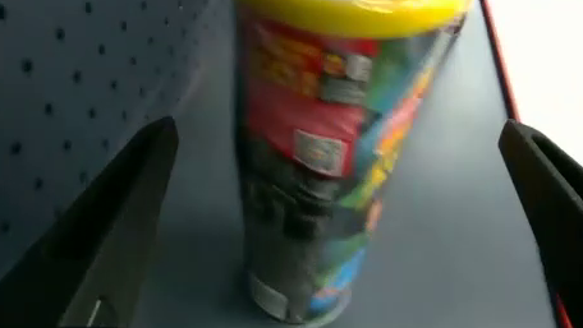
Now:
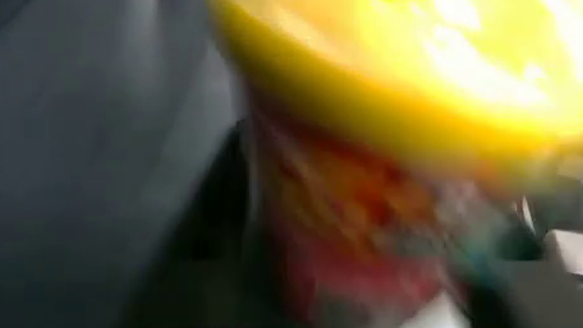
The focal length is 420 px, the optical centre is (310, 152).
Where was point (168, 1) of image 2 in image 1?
hidden
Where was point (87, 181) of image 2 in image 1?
hidden
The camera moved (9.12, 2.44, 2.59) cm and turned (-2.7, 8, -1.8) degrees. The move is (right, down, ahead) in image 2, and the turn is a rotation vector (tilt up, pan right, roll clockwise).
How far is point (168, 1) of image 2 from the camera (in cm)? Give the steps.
Same point in image 1: hidden, so can't triangulate
Estimated depth ≈ 39.8 cm
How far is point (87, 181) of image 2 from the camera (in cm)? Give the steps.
Same point in image 1: hidden, so can't triangulate
Estimated depth ≈ 25.8 cm
